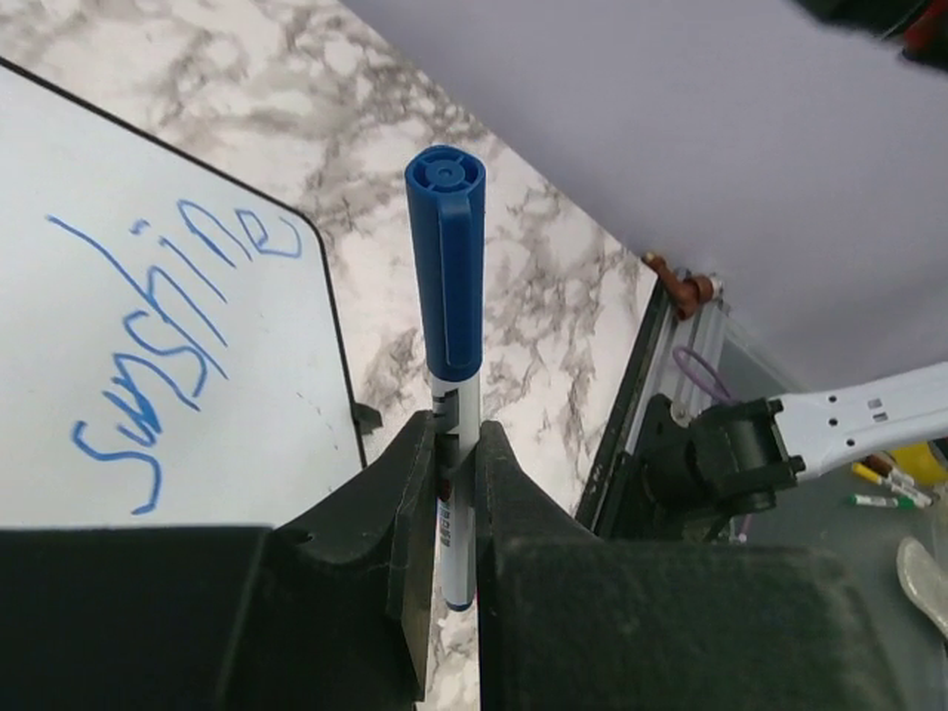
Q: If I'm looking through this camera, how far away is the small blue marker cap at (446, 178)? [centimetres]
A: about 9.0 cm
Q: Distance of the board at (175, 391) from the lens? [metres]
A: about 0.295 m
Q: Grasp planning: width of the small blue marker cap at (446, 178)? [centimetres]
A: about 1.1 cm
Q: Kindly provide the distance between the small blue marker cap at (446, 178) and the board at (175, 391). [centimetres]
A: about 25.8 cm
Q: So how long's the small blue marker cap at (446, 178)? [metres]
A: about 0.044 m
